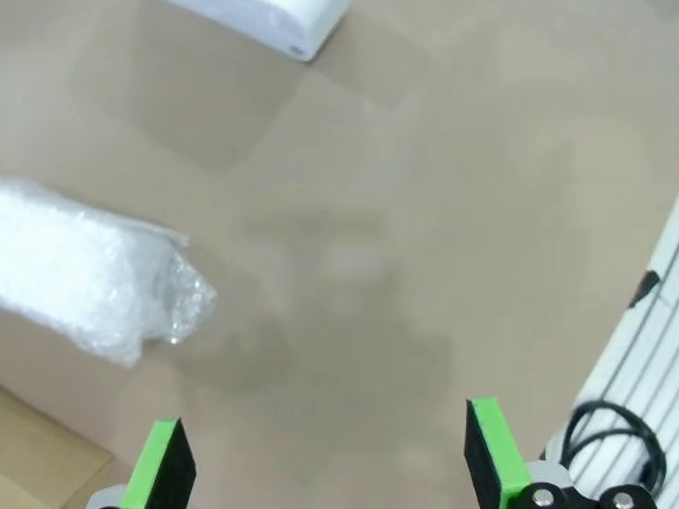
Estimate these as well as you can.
[request] Estimate the camera's range to the surface at (313, 64).
[reply] 29.0 cm
[request] Seen from the camera, which is farther off, the surface at (672, 469) or the surface at (144, 429)?
[reply] the surface at (672, 469)
[request] Let me know the depth of the surface at (512, 43).
[reply] 29.5 cm
